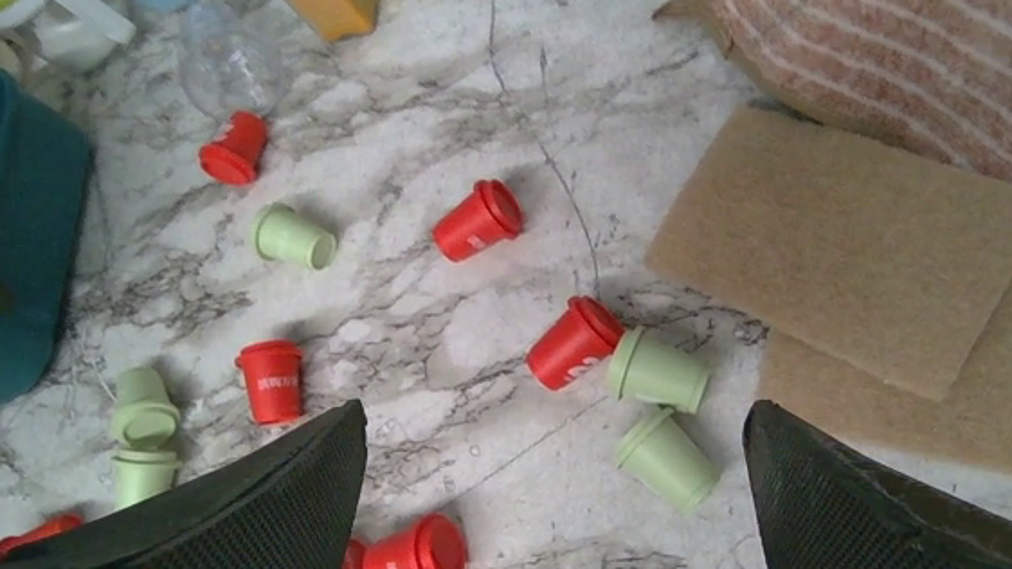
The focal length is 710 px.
How long is the red capsule at column 271, row 380 in reality in cm? Use a full sentence.
Answer:
The longest visible dimension of the red capsule at column 271, row 380 is 4.6 centimeters.
How far off is the red capsule at column 271, row 380 from whoever took this picture in cm? Use a full sentence.
Answer:
Seen from the camera, the red capsule at column 271, row 380 lies at a depth of 38.9 centimeters.
